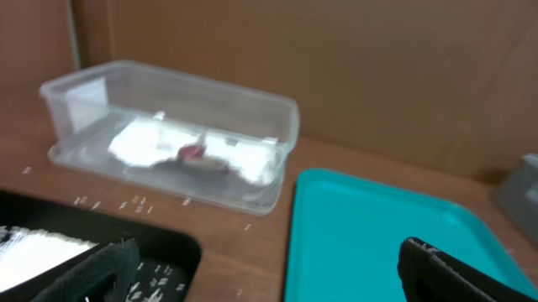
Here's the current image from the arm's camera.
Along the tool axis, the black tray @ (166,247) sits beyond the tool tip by 12.4 centimetres.
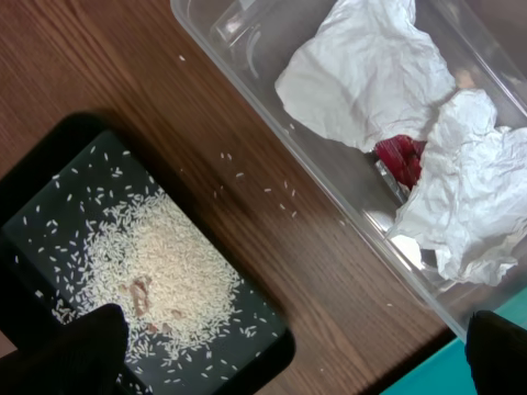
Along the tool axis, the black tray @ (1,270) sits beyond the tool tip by 19.6 centimetres.
